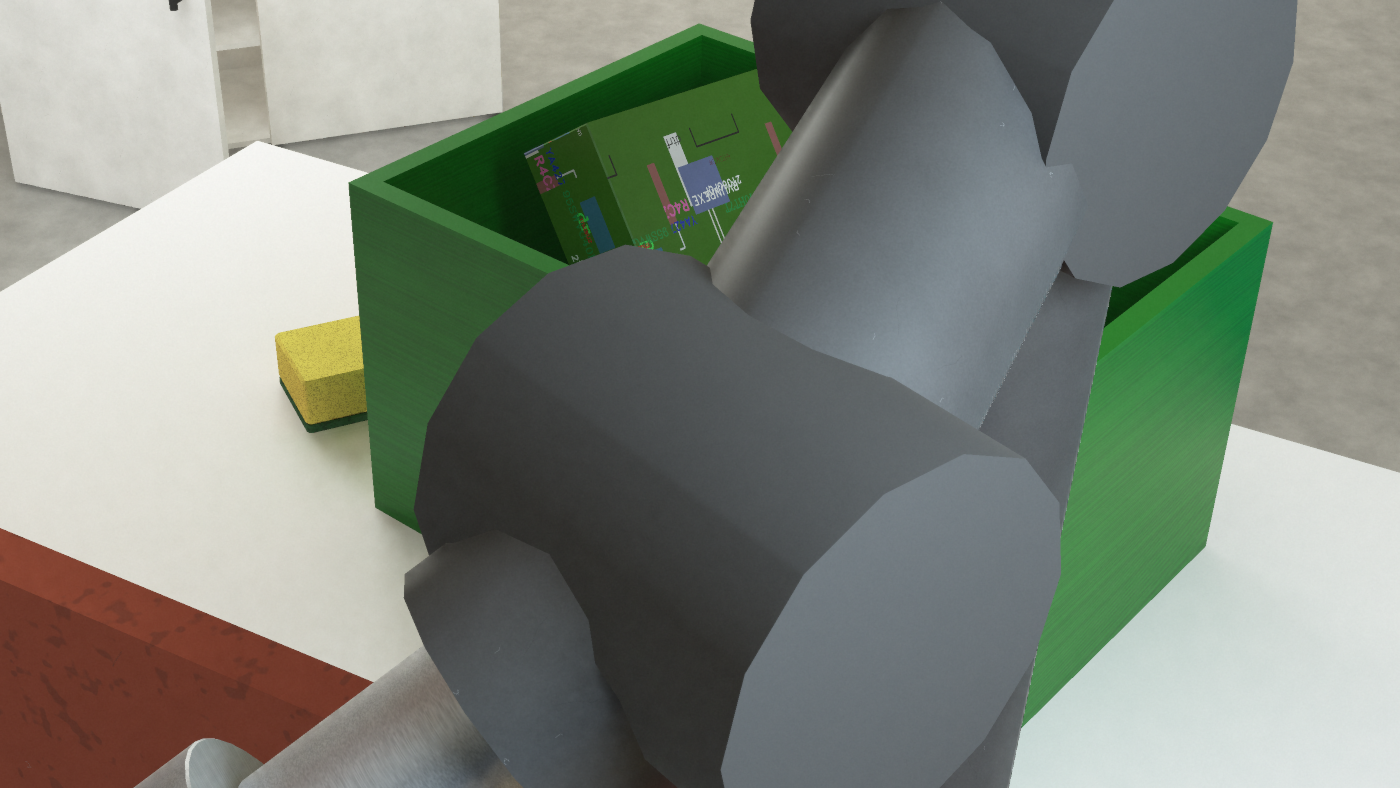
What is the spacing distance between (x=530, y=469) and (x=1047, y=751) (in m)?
0.63

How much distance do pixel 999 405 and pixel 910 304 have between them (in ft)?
0.43

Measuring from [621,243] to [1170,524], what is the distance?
1.141ft

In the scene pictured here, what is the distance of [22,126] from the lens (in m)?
2.89

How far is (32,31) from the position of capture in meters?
2.79

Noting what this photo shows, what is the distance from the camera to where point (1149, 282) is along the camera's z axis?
1110 millimetres

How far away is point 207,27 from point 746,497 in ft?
7.89

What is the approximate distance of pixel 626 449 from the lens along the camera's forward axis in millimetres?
445

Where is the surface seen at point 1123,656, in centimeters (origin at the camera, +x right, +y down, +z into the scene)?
(23.5, 14.6, 109.3)

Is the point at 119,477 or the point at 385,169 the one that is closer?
the point at 385,169

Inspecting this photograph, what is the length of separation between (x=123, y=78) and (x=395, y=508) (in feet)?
5.87

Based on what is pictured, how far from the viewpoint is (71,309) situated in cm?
137.5

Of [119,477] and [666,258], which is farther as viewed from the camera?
[119,477]

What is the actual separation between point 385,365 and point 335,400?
14.0 centimetres

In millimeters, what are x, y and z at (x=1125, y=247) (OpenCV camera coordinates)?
(122, -42, 566)

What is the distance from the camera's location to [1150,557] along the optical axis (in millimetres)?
1105

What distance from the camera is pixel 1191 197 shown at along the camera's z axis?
578 millimetres

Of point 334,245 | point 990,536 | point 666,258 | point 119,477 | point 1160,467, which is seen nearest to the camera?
point 990,536

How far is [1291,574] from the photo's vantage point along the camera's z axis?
3.800 ft

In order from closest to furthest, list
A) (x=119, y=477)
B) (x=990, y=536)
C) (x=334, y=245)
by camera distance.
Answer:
(x=990, y=536) < (x=119, y=477) < (x=334, y=245)

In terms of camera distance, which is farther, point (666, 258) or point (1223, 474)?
point (1223, 474)

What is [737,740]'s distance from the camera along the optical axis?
0.42 metres

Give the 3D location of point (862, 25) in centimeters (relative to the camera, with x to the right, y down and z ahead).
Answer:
(4.6, -10.5, 56.2)
